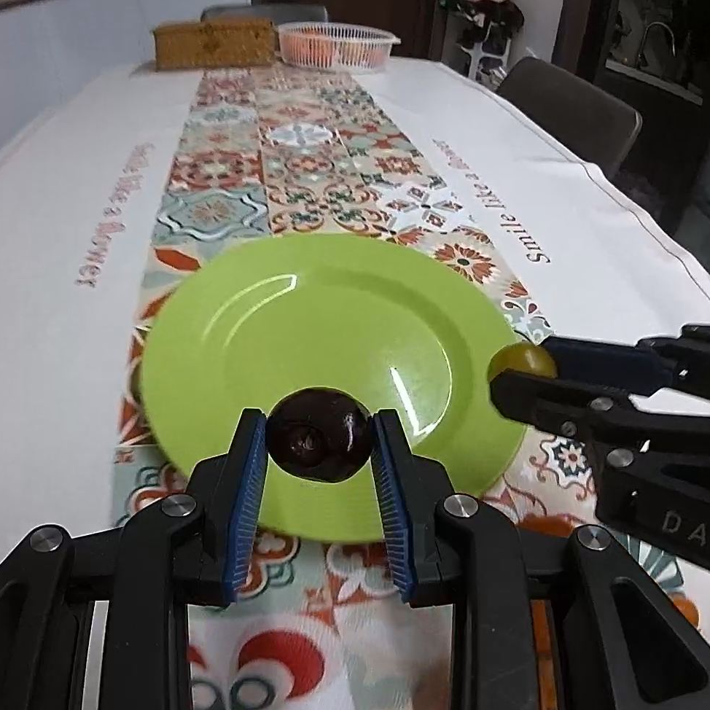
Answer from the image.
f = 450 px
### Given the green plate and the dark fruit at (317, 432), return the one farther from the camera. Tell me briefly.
The green plate is further away.

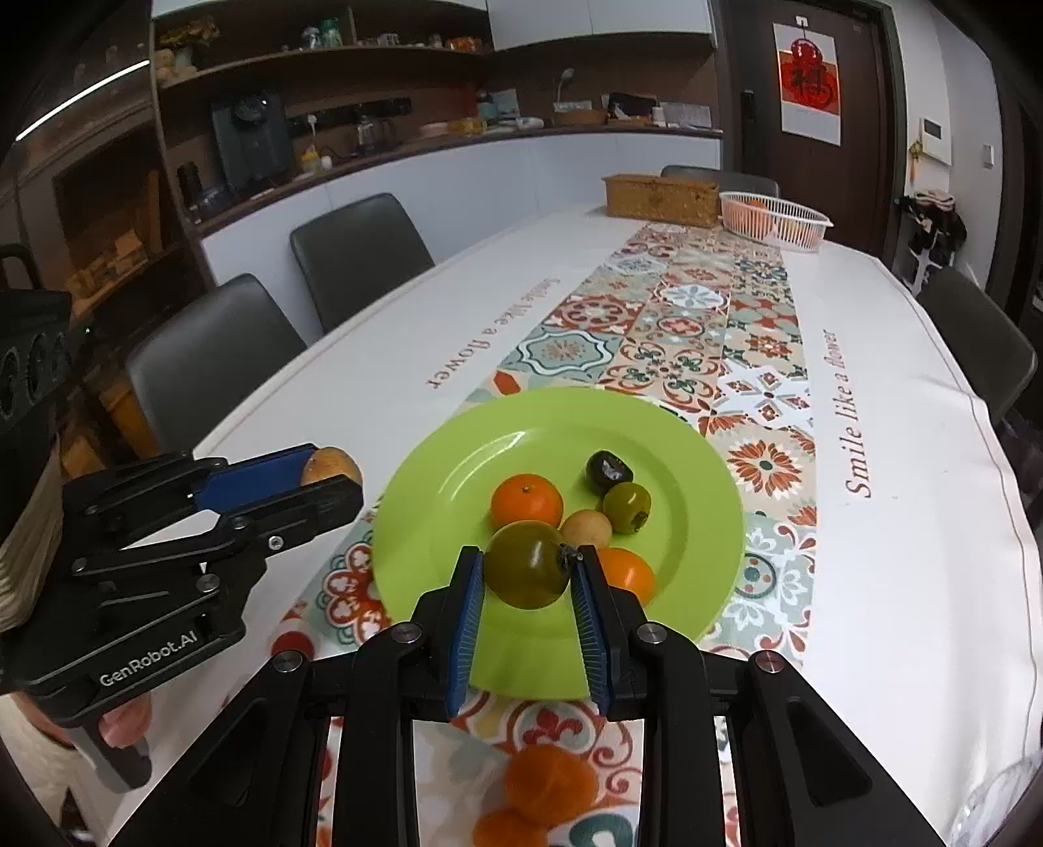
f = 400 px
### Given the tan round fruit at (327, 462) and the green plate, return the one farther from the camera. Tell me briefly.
The green plate is further away.

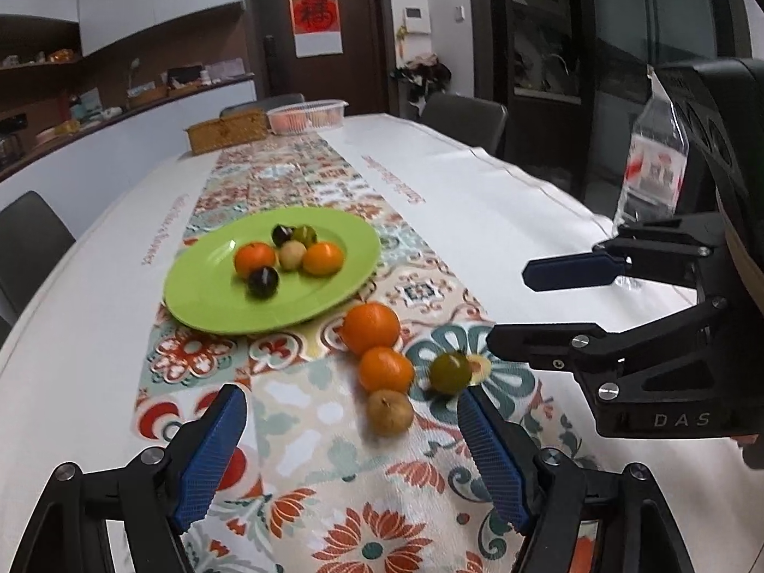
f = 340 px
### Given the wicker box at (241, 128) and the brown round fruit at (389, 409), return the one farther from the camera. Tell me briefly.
The wicker box is further away.

